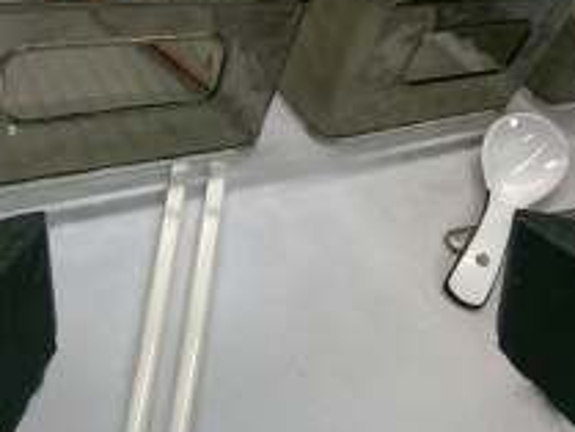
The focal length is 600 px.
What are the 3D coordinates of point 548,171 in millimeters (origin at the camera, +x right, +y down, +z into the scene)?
(131, -22, 313)

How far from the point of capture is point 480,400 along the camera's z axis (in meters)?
0.219

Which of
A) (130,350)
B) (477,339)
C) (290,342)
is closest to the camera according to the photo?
(130,350)

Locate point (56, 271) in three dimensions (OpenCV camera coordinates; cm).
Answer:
(-8.0, 1.9, 20.1)

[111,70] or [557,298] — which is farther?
[111,70]

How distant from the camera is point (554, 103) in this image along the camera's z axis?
392 millimetres

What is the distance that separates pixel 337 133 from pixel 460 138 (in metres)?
0.082

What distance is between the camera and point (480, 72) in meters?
0.328

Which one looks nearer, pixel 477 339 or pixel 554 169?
pixel 477 339

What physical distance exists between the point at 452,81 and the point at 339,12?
87 millimetres

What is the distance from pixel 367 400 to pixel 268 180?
0.347ft

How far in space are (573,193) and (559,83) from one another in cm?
8.8

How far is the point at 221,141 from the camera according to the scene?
263mm

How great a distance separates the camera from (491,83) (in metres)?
0.340

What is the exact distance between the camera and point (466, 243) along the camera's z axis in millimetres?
263

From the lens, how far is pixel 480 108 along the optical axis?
356mm

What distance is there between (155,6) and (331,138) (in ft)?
0.423

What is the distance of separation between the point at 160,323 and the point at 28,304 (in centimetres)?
12.3

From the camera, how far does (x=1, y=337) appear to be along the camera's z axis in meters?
0.073

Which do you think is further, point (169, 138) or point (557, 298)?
point (169, 138)

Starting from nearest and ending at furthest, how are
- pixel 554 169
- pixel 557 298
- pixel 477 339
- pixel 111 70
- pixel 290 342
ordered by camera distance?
pixel 557 298 → pixel 290 342 → pixel 477 339 → pixel 111 70 → pixel 554 169

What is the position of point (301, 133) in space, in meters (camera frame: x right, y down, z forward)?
(0.006, -0.041, 0.298)

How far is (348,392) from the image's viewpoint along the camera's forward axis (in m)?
0.205
